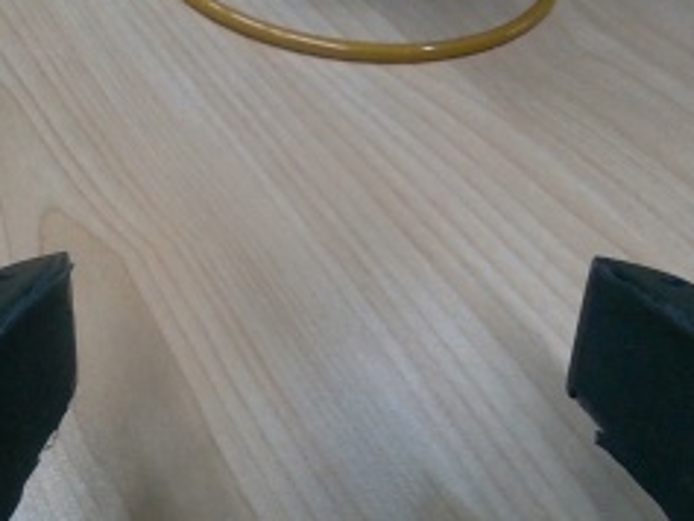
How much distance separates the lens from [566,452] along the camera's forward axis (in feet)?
0.437

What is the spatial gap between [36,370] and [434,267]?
10.0 centimetres

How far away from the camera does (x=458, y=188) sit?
175 millimetres

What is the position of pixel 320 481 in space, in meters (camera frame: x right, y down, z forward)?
(-0.005, 0.042, 0.120)

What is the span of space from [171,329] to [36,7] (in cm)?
13.2

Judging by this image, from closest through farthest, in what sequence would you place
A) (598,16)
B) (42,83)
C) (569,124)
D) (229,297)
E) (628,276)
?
(628,276) → (229,297) → (42,83) → (569,124) → (598,16)

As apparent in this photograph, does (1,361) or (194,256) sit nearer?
(1,361)

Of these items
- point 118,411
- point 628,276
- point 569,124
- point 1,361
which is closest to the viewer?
point 1,361

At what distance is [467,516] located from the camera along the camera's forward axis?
121mm

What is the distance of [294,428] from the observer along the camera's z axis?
0.411 ft

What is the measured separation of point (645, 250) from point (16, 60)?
18.2 cm

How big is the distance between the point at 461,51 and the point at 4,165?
0.142m

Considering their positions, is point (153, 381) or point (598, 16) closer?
point (153, 381)

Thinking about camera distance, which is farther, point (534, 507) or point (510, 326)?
point (510, 326)

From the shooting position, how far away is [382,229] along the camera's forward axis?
16.1 cm

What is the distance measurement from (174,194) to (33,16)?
0.301ft

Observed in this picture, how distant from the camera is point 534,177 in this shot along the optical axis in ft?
0.597

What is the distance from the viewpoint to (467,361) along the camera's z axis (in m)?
0.142

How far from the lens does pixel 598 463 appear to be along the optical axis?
13.3 centimetres

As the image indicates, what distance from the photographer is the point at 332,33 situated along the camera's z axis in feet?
0.685

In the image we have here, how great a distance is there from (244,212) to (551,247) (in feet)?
0.253

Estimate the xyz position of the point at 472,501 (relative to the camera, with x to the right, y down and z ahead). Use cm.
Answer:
(2.3, 4.5, 12.3)

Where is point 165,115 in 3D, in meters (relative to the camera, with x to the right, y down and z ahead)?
(-0.051, -0.041, 0.174)
